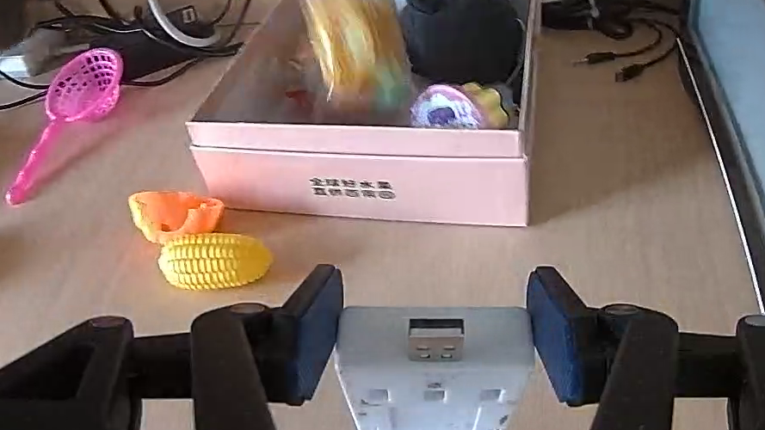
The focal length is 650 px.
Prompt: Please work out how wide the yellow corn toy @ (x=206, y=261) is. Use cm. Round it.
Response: I'd say 3 cm.

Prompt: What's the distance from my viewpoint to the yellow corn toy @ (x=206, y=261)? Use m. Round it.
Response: Roughly 0.34 m from the viewpoint.

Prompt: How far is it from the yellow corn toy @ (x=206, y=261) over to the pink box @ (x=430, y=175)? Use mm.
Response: Just about 131 mm.

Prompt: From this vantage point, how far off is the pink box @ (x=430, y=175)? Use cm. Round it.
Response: Maybe 35 cm.

